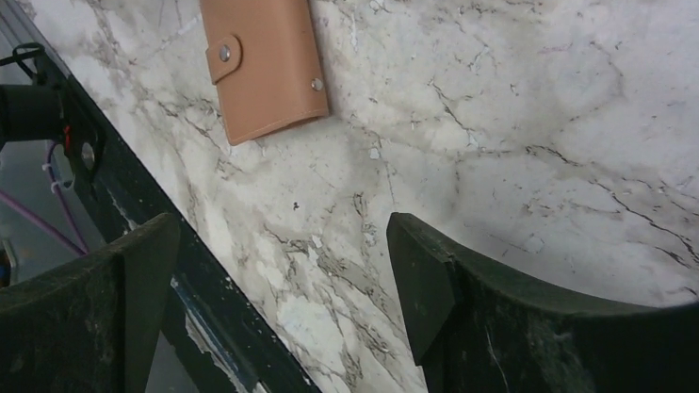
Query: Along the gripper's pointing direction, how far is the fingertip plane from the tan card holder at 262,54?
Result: roughly 11.1 cm
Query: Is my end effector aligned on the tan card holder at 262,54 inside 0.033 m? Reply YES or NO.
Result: YES
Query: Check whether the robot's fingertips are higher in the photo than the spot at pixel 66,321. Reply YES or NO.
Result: YES
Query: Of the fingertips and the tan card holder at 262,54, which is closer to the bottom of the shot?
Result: the fingertips
